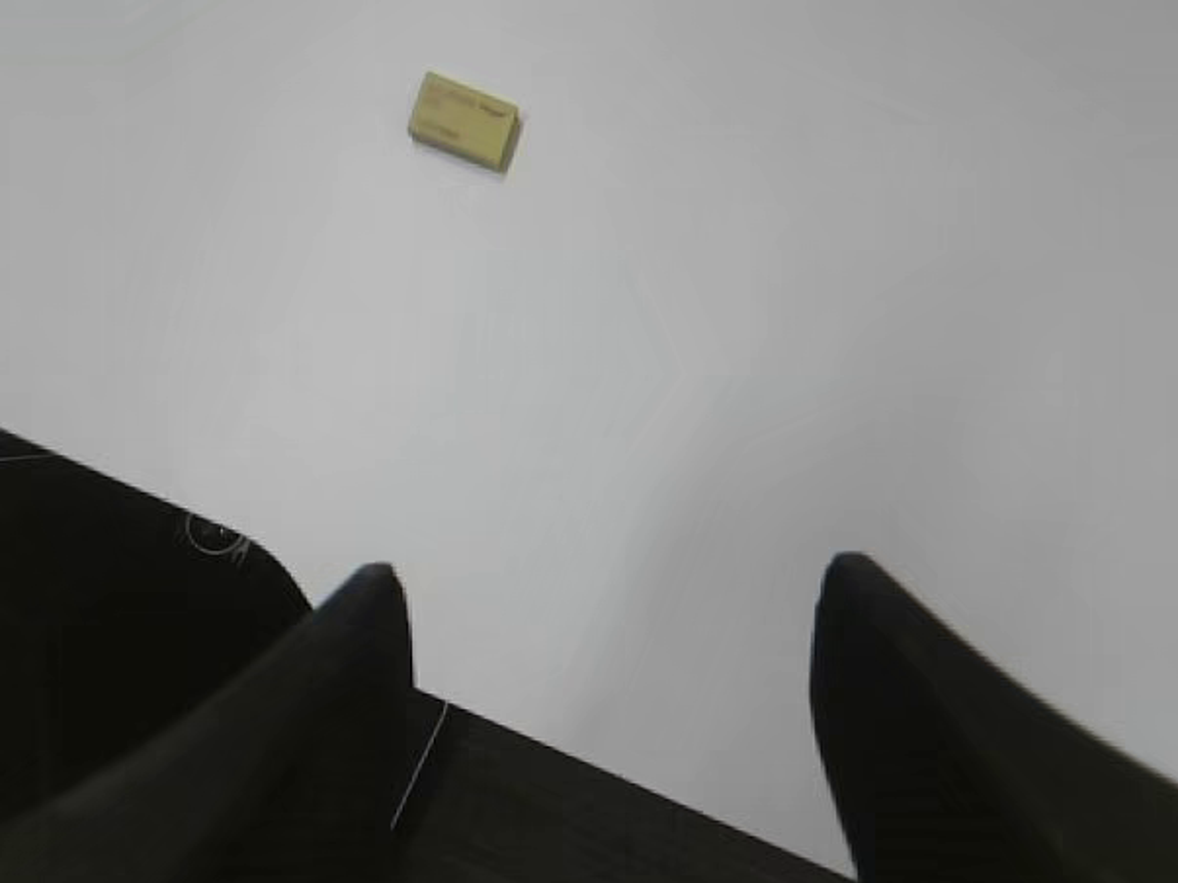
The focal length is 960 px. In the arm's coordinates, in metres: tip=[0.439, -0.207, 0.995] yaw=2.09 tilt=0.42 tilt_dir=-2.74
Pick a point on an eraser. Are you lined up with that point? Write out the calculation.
Eraser: at (458, 118)
Spot straight below the gripper: (576, 502)
Error right in the image ≈ -0.038 m
Error up in the image ≈ 0.128 m
Image right, in the arm's axes = (cos(yaw), sin(yaw)) = (cos(2.09), sin(2.09)) = (-0.496, 0.868)
Image up, in the arm's axes = (-sin(yaw), cos(yaw)) = (-0.868, -0.496)
Move = error right × image right + error up × image up = -0.038 × (-0.496, 0.868) + 0.128 × (-0.868, -0.496) = (-0.092, -0.096) m
New position = tip + move = (0.439, -0.207) + (-0.092, -0.096) = (0.347, -0.303) m
Length of the move = √((-0.092)² + (-0.096)²) = 0.133 m
Lined up (within 0.02 m)? 0.133 ≥ 0.02, so no
